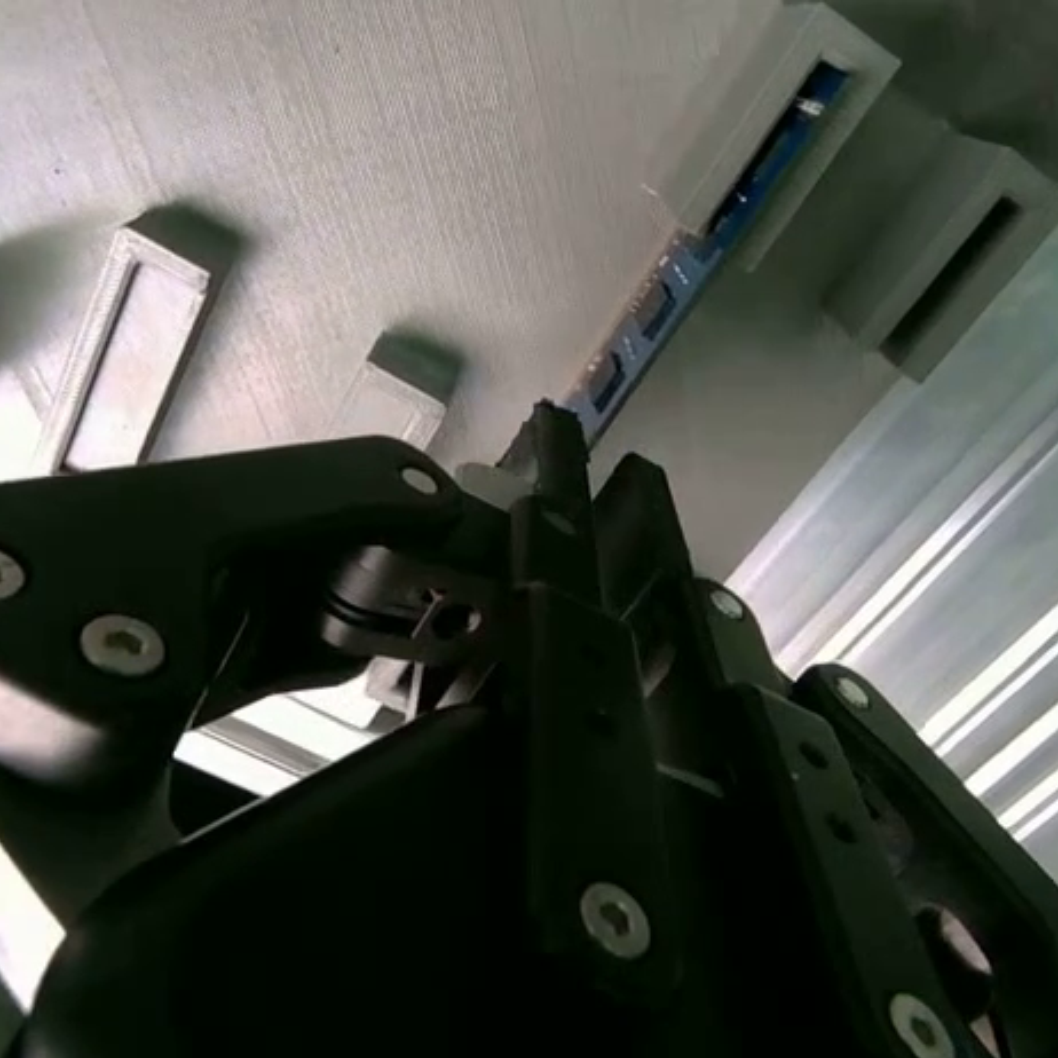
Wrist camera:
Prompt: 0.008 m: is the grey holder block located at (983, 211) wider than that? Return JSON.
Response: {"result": true}

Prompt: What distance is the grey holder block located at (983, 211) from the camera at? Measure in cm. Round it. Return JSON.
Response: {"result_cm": 14}

